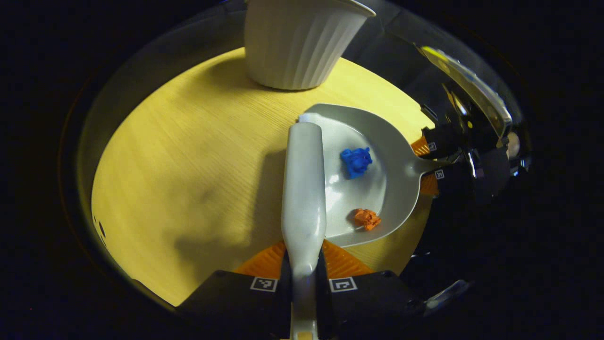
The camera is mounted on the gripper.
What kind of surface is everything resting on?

Everything is resting on a light yellowish surface that looks like wood.

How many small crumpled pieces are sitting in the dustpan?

There are two small crumpled pieces in the dustpan.

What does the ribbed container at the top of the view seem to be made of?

It seems to be made of plastic.

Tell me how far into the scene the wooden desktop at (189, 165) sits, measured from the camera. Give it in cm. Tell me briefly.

That's 15.7 cm.

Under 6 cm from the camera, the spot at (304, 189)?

no

